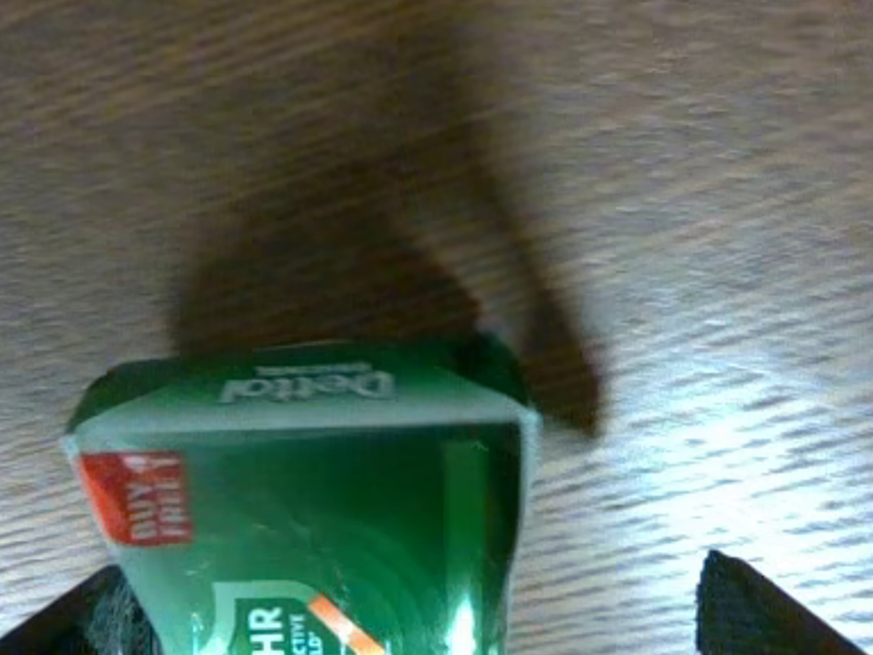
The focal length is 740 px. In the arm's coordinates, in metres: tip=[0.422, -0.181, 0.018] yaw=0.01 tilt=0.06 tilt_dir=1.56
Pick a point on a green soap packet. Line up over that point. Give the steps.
Green soap packet: at (303, 474)
Spot straight below the gripper: (389, 607)
Gap right in the image ≈ -0.010 m
Gap up in the image ≈ 0.023 m
Image right, in the arm's axes = (cos(yaw), sin(yaw)) = (cos(0.01), sin(0.01)) = (1.000, 0.010)
Image up, in the arm's axes = (-sin(yaw), cos(yaw)) = (-0.010, 1.000)
Move = gap right × image right + gap up × image up = -0.010 × (1.000, 0.010) + 0.023 × (-0.010, 1.000) = (-0.010, 0.023) m
New position = tip + move = (0.422, -0.181) + (-0.010, 0.023) = (0.412, -0.158) m
Length of the move = √((-0.010)² + 0.023²) = 0.025 m
Lined up already (within 0.02 m)? 0.025 ≥ 0.02, so no
